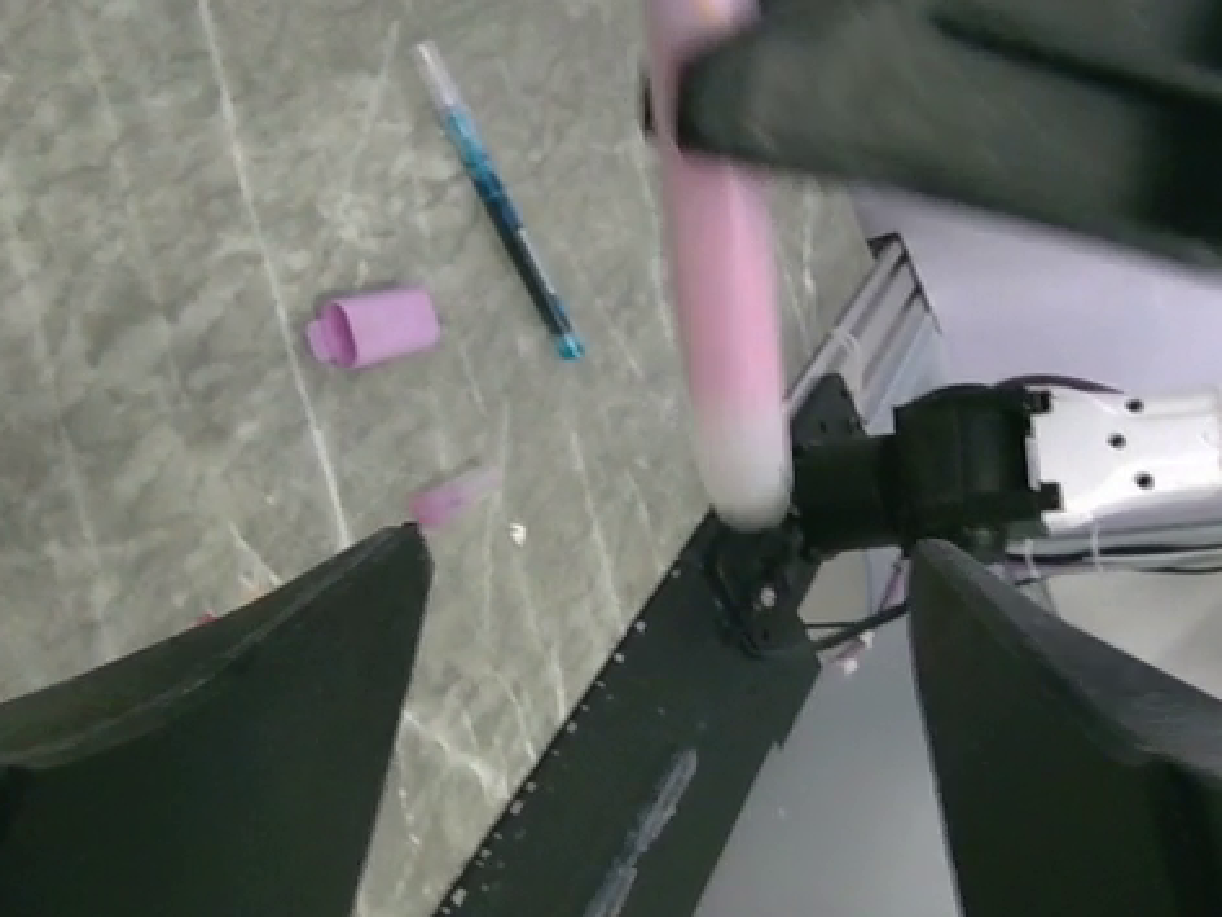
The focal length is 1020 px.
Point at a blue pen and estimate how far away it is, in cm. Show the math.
Position in the image: (454, 112)
Opposite edges: (419, 44), (576, 359)
Apparent size = √((576 - 419)² + (359 - 44)²) = 352 px
True size ≈ 14.3 cm
Distance from the camera = focal length × true size / apparent size = 1020 × 14.3 / 352 = 41.4 cm
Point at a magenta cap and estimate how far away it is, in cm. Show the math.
Position in the image: (366, 327)
Opposite edges: (309, 343), (432, 312)
Apparent size = √((432 - 309)² + (343 - 312)²) = 127 px
True size ≈ 4.3 cm
Distance from the camera = focal length × true size / apparent size = 1020 × 4.3 / 127 = 34.5 cm
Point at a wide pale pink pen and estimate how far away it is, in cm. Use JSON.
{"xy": [723, 262], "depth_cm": 13.5}
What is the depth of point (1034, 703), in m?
0.091
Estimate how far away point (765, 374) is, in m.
0.143
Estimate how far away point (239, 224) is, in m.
0.328
